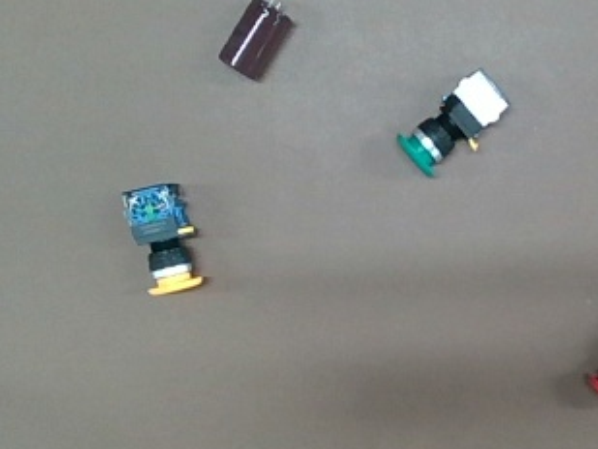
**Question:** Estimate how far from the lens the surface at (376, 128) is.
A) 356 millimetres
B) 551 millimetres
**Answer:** B

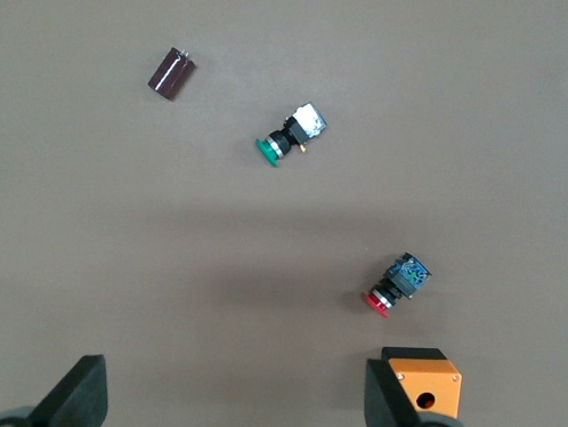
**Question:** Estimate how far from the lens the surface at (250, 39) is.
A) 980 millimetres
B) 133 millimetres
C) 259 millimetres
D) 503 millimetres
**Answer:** D

